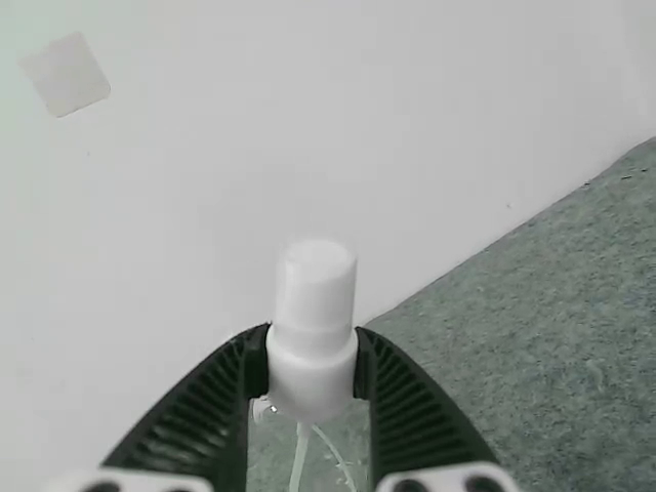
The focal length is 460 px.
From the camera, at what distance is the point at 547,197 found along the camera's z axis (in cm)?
45.0

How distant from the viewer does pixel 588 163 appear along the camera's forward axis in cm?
44.5

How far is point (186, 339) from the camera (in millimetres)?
453

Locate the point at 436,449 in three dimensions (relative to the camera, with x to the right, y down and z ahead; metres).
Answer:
(0.021, 0.038, 0.085)

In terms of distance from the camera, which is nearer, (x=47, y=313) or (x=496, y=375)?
(x=496, y=375)

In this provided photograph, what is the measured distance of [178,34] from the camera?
1.117ft

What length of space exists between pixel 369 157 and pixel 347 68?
79mm

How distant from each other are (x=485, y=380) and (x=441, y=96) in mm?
235

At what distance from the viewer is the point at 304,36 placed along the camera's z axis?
0.356m

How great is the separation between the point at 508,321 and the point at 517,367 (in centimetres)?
4.6

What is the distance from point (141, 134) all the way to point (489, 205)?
316mm

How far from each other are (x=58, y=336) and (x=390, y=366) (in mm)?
421

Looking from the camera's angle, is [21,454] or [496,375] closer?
[496,375]

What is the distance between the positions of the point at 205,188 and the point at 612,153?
383 mm

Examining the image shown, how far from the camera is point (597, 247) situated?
0.353m

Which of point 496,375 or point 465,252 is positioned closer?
point 496,375

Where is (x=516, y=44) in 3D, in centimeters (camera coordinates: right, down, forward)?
(16.2, -16.8, 39.2)

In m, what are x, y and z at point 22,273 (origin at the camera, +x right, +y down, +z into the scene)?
(-0.262, 0.025, 0.405)

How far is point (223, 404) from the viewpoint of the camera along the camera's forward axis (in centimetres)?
9.7

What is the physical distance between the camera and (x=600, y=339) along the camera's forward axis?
28.5cm

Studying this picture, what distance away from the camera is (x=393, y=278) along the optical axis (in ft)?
1.489
